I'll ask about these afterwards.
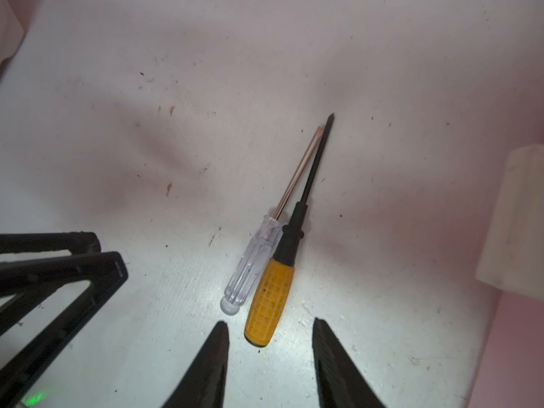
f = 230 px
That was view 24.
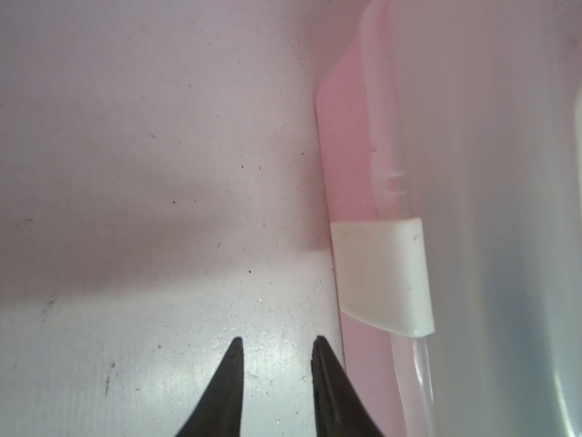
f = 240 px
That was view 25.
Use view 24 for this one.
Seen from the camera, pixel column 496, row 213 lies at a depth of 3.6 in.
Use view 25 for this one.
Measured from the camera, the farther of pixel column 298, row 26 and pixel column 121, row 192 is pixel column 298, row 26.
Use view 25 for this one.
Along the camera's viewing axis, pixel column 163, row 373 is 5.8 in out.
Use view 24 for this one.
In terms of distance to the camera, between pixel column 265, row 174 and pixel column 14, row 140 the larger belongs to pixel column 14, row 140.
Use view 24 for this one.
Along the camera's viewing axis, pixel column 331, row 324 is 6.5 in out.
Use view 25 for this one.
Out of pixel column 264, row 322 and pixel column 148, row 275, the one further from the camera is pixel column 264, row 322.
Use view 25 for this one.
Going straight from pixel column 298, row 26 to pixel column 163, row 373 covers 9.8 in.
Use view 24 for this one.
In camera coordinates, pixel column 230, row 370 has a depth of 7.0 in.
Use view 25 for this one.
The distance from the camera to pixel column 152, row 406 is 5.7 in.
